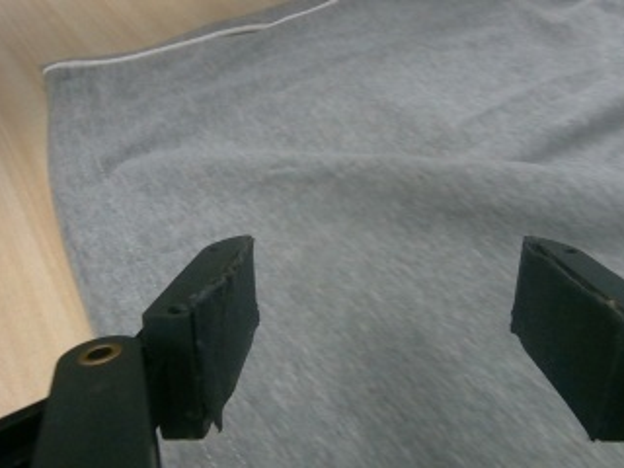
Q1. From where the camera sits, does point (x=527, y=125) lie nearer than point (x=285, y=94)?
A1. yep

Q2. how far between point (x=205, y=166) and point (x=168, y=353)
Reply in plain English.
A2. roughly 5.1 inches

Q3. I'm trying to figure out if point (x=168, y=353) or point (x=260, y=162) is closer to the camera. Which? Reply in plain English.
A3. Point (x=168, y=353) is closer.

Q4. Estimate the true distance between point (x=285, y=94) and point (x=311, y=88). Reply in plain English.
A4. roughly 0.5 inches

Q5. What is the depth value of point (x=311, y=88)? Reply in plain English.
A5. Its depth is about 8.3 inches.

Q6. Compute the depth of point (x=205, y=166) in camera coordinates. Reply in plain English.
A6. The depth is 7.4 inches.

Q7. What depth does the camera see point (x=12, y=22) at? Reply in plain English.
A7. I'd estimate 10.6 inches.

